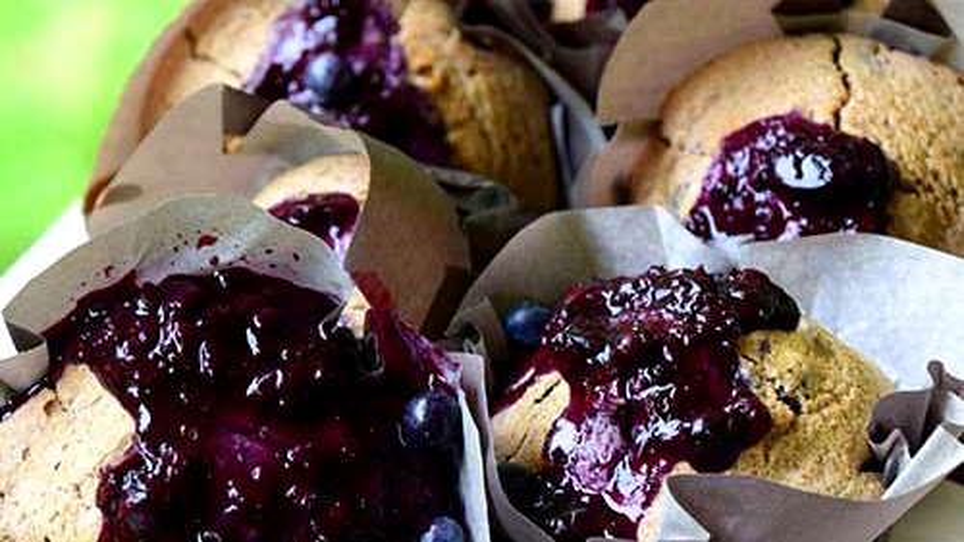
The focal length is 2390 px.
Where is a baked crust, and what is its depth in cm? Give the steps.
Position in the image: (797, 423)
Opposite edges: (492, 427), (889, 388)
Apparent span = sqrt((889 - 492)**2 + (427 - 388)**2) = 399 px
Physical span ~ 6.8 cm
Depth = focal length * physical span / apparent span = 2390 * 6.8 / 399 = 40.7 cm
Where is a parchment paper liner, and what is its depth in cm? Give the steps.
Position in the image: (278, 147)
Opposite edges: (151, 132), (467, 255)
Apparent span = sqrt((467 - 151)**2 + (255 - 132)**2) = 339 px
Physical span ~ 6.9 cm
Depth = focal length * physical span / apparent span = 2390 * 6.9 / 339 = 48.6 cm
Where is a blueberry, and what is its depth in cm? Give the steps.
Position in the image: (432, 421)
Opposite edges: (401, 427), (461, 415)
Apparent span = sqrt((461 - 401)**2 + (427 - 415)**2) = 61 px
Physical span ~ 1.0 cm
Depth = focal length * physical span / apparent span = 2390 * 1.0 / 61 = 39.2 cm
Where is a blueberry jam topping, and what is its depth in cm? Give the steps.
Position in the image: (642, 394)
Opposite edges: (538, 521), (743, 271)
Apparent span = sqrt((743 - 538)**2 + (521 - 271)**2) = 323 px
Physical span ~ 5.4 cm
Depth = focal length * physical span / apparent span = 2390 * 5.4 / 323 = 40.0 cm
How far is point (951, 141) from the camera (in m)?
0.467
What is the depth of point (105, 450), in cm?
39.6
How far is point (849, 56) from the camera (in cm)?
48.2
